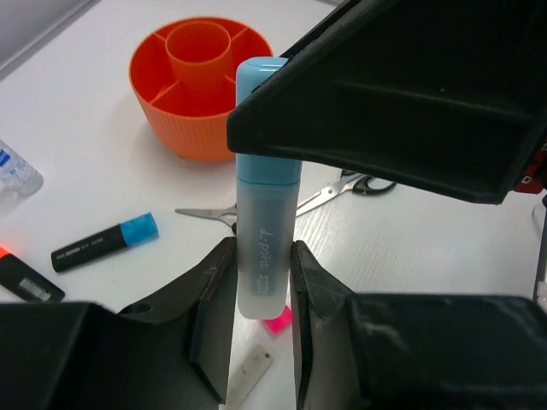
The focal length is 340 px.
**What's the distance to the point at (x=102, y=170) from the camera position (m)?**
It's 0.389 m away.

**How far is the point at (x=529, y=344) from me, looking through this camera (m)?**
Around 0.031 m.

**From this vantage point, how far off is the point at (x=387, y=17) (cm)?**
The depth is 7.5 cm.

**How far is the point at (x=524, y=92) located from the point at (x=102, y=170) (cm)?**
approx 40.8 cm

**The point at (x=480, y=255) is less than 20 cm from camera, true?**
no

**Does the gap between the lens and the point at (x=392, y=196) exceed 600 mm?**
no

